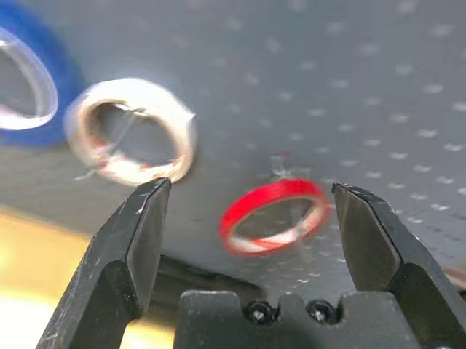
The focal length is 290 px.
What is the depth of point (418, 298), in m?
0.074
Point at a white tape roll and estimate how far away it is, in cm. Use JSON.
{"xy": [133, 94], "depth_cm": 19.0}
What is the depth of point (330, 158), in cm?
23.3
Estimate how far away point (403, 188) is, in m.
0.249
